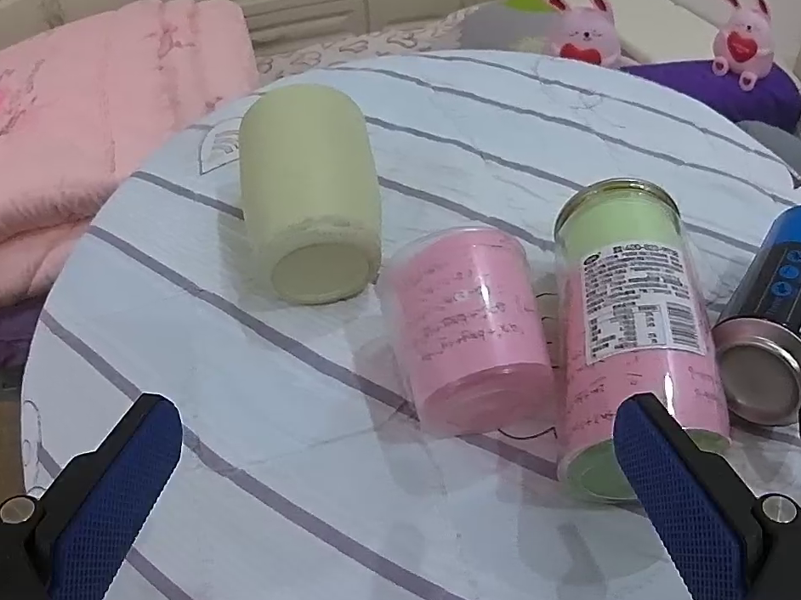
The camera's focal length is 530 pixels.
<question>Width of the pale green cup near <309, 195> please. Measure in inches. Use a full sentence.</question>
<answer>The real width of the pale green cup near <309, 195> is roughly 3 in.</answer>
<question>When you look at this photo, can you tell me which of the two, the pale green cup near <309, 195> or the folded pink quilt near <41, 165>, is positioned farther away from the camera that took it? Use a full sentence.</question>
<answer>Of the two, the pale green cup near <309, 195> and the folded pink quilt near <41, 165>, the farther is the folded pink quilt.</answer>
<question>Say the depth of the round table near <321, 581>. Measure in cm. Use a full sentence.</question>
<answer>The depth of the round table near <321, 581> is 17 cm.</answer>
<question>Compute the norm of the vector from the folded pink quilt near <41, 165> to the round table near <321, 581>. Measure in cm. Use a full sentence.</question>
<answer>Taking depth into account, the folded pink quilt near <41, 165> and the round table near <321, 581> are 79 cm apart.</answer>
